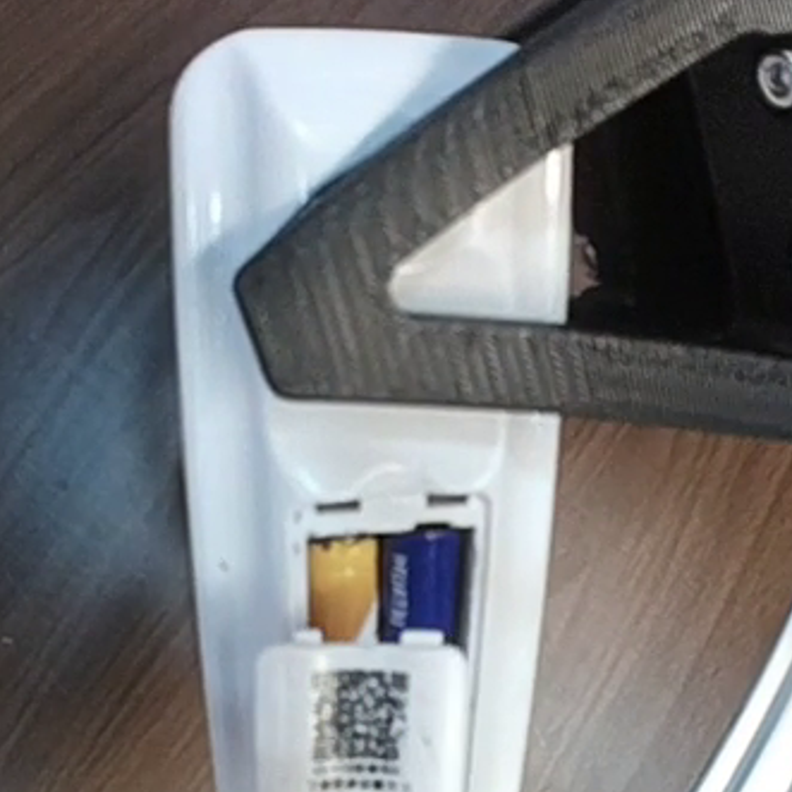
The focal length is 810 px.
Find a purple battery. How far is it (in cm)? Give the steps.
Pixel: (417, 592)
Opposite edges: (381, 583), (462, 586)
Size in the image = sqrt((462 - 381)^2 + (586 - 583)^2) = 81 px
Real size: about 1.0 cm
Depth = focal length * real size / size in the image = 810 * 1.0 / 81 = 10.0 cm
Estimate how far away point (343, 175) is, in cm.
8.0
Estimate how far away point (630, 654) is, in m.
0.25
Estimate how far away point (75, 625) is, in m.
0.22
